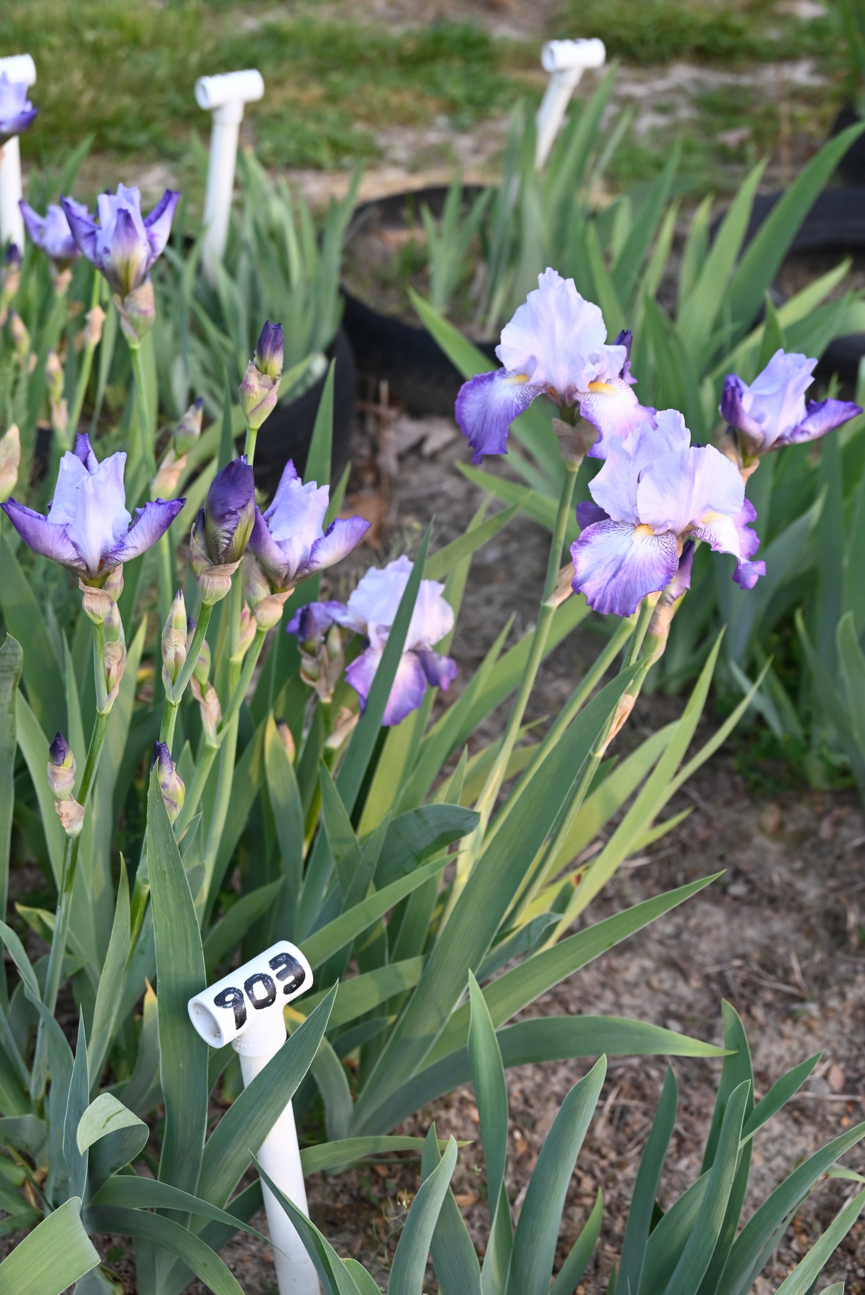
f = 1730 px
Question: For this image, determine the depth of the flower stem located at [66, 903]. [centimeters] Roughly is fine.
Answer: 113

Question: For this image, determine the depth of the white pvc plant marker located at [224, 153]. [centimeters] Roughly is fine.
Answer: 197

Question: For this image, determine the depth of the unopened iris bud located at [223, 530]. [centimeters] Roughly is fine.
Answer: 99

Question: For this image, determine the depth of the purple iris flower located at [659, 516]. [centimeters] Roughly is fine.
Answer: 103

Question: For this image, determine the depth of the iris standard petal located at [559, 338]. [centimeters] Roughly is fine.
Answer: 106

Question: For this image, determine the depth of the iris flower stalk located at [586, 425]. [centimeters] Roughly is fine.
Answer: 111

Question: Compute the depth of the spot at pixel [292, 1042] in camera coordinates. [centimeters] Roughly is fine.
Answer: 105

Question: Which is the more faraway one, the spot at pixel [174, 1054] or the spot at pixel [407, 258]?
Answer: spot at pixel [407, 258]

